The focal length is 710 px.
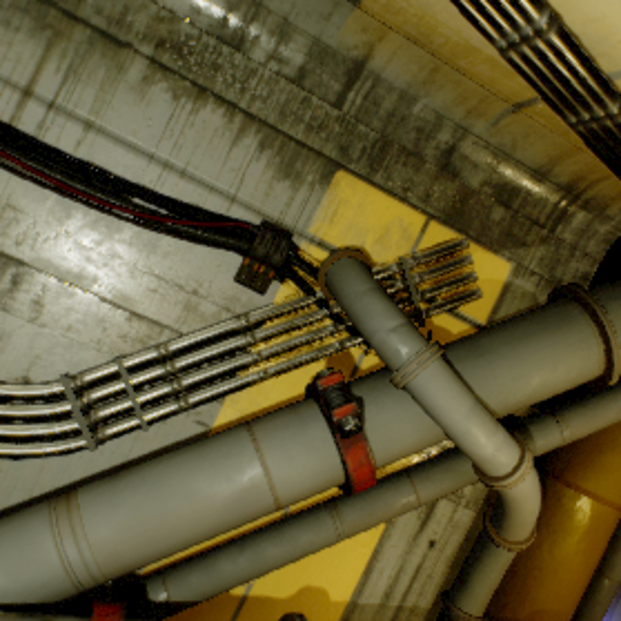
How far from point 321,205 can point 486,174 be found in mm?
1066

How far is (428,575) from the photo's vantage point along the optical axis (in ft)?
15.4

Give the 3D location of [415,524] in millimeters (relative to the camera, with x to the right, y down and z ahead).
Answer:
(691, 1399, 4614)

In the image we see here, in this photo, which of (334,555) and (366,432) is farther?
(334,555)

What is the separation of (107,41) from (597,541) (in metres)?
4.29

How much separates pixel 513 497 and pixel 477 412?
25.3 inches

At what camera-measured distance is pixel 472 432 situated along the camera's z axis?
359 cm

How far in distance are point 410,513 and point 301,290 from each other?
1651 mm

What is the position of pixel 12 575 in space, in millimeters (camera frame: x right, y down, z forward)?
(-1392, 1244, 3361)

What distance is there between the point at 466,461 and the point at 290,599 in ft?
4.68

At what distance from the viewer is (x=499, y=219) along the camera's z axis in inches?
177

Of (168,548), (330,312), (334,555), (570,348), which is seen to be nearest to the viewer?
(168,548)

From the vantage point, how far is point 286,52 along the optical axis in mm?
4047

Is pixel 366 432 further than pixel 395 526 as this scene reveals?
No

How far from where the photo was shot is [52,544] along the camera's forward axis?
11.2ft

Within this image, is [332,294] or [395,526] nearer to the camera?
[332,294]

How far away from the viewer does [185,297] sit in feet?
13.5

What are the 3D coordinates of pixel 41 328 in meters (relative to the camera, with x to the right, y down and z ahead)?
(-1.47, 0.10, 3.96)

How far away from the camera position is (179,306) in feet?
13.5

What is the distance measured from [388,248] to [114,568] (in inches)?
92.4

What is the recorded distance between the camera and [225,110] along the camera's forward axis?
13.3 ft

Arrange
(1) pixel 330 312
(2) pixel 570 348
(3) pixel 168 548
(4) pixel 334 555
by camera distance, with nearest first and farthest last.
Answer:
(3) pixel 168 548 < (2) pixel 570 348 < (1) pixel 330 312 < (4) pixel 334 555

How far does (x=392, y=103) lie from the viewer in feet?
13.8
